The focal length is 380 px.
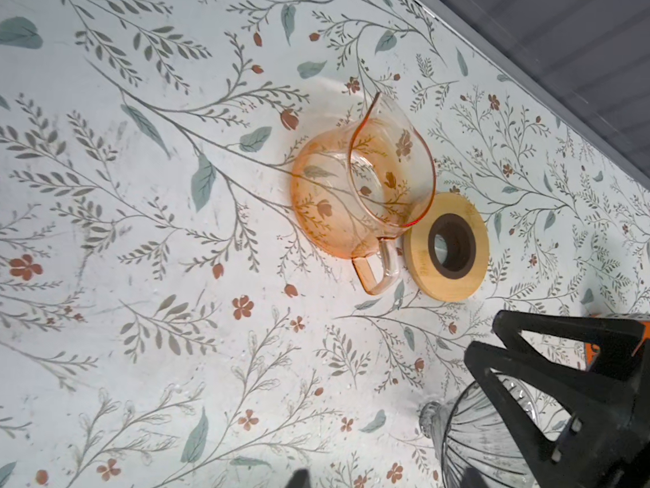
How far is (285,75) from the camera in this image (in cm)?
34.5

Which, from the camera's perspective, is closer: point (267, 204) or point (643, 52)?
point (267, 204)

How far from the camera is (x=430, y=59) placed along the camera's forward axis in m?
0.41

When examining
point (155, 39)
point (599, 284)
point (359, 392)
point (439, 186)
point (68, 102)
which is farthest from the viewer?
point (599, 284)

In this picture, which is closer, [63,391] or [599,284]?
[63,391]

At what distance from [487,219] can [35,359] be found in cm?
40.1

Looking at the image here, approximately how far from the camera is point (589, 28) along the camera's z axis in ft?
1.36

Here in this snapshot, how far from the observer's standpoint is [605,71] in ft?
1.50

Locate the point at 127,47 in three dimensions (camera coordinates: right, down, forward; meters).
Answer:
(-0.132, -0.126, 0.302)

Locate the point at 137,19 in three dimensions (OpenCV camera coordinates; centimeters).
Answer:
(-12.7, -14.6, 30.7)

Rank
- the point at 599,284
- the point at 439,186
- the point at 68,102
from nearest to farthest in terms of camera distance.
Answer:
the point at 68,102 → the point at 439,186 → the point at 599,284

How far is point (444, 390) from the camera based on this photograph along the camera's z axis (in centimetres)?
36.8

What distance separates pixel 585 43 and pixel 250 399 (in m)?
0.52

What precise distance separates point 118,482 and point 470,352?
238 mm

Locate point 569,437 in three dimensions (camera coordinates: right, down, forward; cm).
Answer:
(11.5, 8.5, 16.0)

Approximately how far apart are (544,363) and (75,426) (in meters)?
0.28

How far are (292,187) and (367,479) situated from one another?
0.24 meters

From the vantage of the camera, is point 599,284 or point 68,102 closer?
point 68,102

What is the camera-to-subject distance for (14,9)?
28.1 cm

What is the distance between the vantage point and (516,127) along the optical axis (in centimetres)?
45.3

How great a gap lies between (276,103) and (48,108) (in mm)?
148

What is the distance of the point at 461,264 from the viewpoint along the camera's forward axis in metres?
0.37

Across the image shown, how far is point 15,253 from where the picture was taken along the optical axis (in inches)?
10.37
